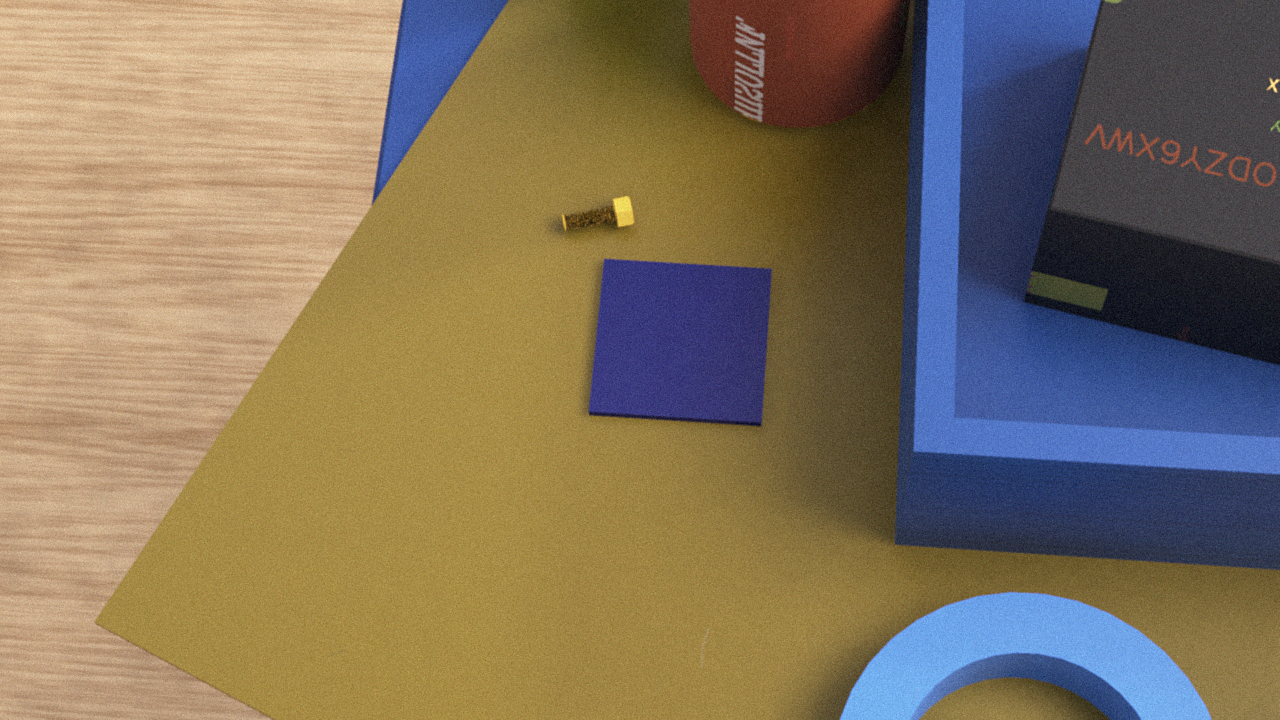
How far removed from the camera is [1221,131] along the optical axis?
2.287ft

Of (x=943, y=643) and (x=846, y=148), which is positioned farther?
(x=846, y=148)

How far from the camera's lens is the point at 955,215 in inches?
26.71

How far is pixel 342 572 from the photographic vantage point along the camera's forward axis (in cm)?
71.6

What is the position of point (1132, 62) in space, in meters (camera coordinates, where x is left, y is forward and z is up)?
(-0.153, 0.709, 0.092)

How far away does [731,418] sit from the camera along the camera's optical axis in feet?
2.398

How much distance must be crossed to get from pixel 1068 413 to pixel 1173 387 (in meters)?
0.035

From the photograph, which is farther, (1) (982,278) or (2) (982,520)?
(1) (982,278)

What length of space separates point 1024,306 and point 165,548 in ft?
0.942

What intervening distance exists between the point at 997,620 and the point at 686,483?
0.110 meters

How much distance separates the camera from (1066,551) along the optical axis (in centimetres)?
70.7

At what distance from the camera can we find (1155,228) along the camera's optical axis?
68.4 centimetres

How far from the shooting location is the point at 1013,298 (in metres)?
0.746

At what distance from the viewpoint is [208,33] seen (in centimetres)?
153.5

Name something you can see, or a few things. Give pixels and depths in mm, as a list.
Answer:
- bolt (605, 215): 761 mm

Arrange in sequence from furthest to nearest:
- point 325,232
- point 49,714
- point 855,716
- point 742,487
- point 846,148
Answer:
point 325,232, point 49,714, point 846,148, point 742,487, point 855,716

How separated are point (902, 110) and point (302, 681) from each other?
27.9 cm

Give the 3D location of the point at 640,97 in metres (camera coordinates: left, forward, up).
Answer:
(0.000, 0.787, 0.091)
